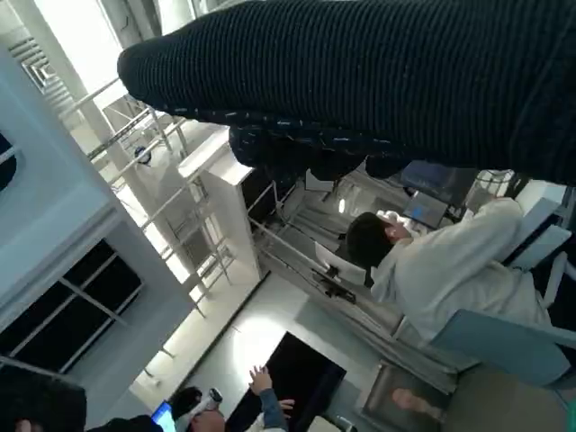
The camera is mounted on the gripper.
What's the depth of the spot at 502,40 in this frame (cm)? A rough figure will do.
6 cm

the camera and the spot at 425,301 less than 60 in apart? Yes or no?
Yes

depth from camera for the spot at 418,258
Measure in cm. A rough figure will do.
115 cm

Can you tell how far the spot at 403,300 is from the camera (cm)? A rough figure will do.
120 cm

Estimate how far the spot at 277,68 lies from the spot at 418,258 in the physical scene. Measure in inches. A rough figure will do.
46 in

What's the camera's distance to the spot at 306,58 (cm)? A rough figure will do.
7 cm

